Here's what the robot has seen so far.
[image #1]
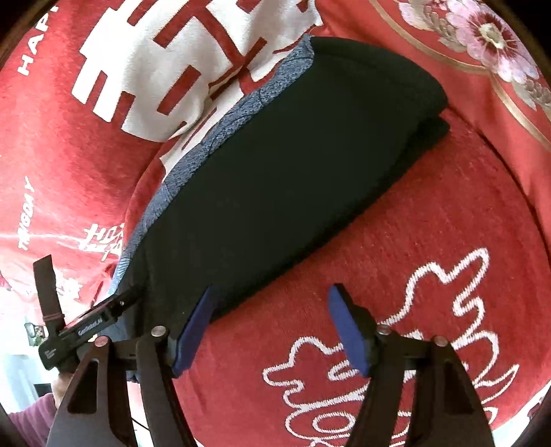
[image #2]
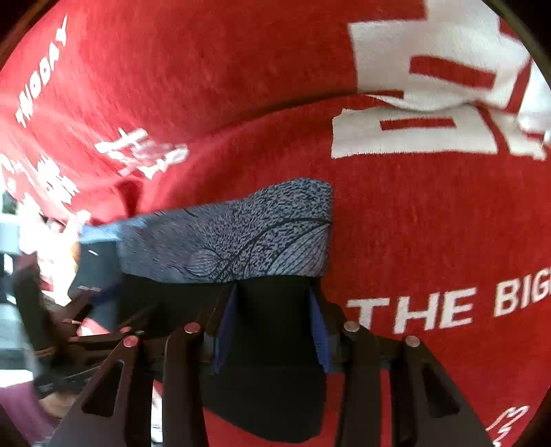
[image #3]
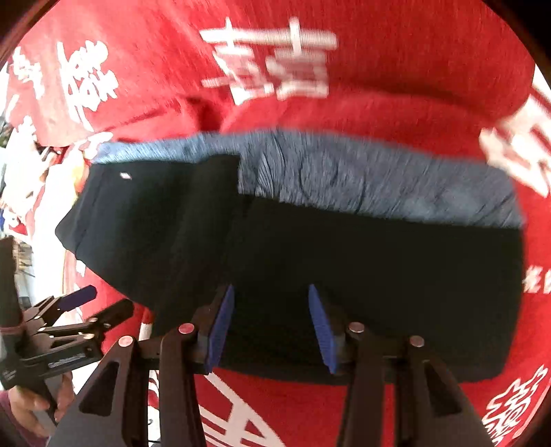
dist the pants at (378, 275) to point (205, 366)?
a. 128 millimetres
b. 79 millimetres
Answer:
a.
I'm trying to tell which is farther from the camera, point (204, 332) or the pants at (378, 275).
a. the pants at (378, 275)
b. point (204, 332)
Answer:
a.
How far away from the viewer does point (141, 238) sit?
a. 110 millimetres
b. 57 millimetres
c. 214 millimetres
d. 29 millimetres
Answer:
c.
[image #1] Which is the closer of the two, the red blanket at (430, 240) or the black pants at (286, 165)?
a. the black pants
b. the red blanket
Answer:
b.
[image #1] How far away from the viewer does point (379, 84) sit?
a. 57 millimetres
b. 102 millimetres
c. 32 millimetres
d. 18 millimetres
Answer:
b.
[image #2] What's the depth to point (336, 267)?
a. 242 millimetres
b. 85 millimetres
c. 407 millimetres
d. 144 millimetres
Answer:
d.
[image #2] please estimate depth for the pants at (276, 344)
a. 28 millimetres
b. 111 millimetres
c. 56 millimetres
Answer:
b.
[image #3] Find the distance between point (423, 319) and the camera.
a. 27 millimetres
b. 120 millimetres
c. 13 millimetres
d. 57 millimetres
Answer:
b.
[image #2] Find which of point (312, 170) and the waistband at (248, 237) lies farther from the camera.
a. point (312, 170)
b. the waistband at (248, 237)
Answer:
a.
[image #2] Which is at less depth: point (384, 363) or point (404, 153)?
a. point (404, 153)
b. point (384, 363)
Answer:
b.
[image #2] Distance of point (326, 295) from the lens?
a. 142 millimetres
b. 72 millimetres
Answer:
a.
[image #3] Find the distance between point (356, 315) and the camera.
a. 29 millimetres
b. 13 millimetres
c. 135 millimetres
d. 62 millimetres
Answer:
c.
